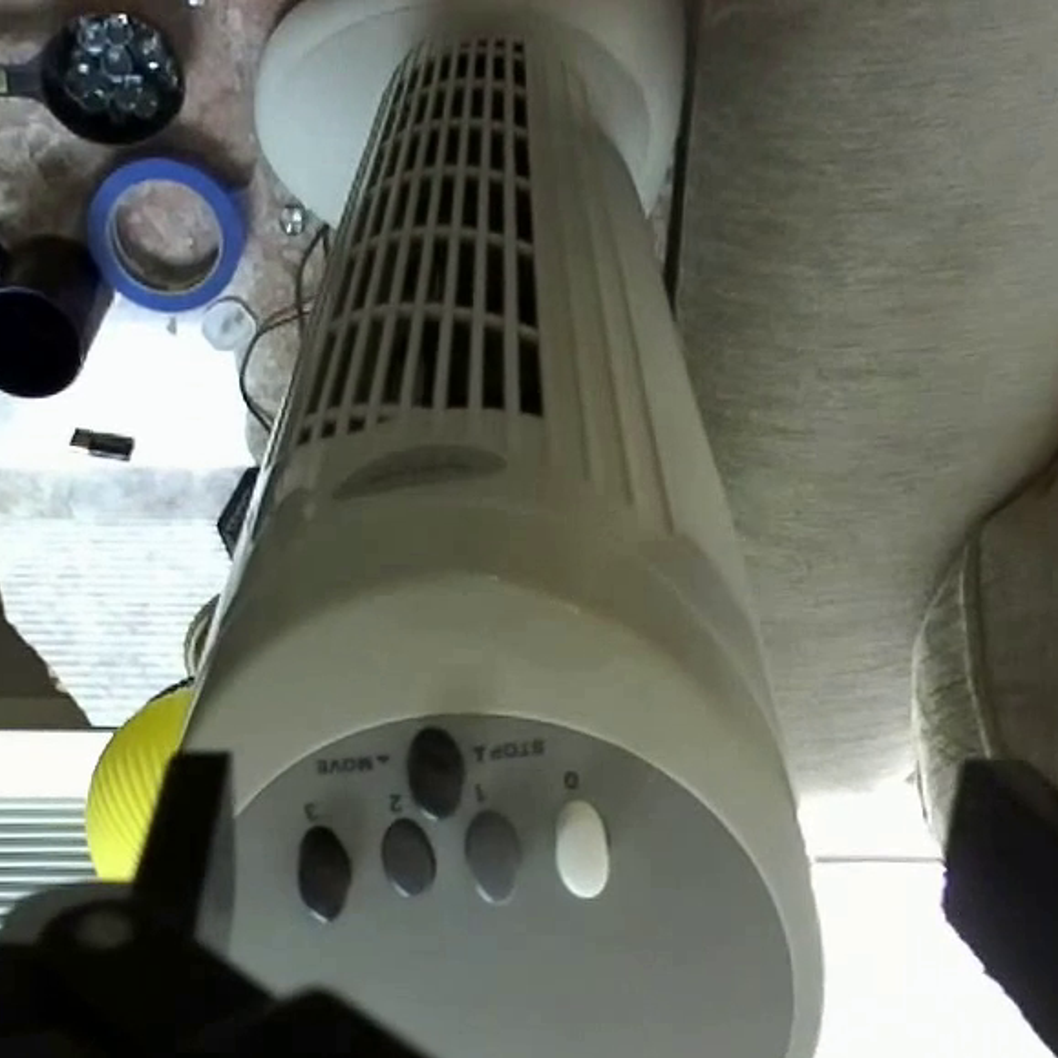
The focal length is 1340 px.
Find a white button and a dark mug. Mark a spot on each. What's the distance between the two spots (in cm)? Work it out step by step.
White button: pixel (585, 856), depth ≈ 26.6 cm
Dark mug: pixel (41, 304), depth ≈ 92.0 cm
Offset in the image plane ≈ 37.9 cm
Depth offset = 92.0 - 26.6 = 65.4 cm
Total distance = √(offset in the image plane² + depth offset²) = √(37.9² + 65.4²) = 75.6 cm
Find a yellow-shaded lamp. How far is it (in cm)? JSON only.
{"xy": [130, 770], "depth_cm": 76.3}
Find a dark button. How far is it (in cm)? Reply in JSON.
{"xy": [439, 770], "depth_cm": 26.9}
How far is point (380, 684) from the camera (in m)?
0.266
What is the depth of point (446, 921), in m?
0.281
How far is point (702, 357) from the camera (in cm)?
88.1
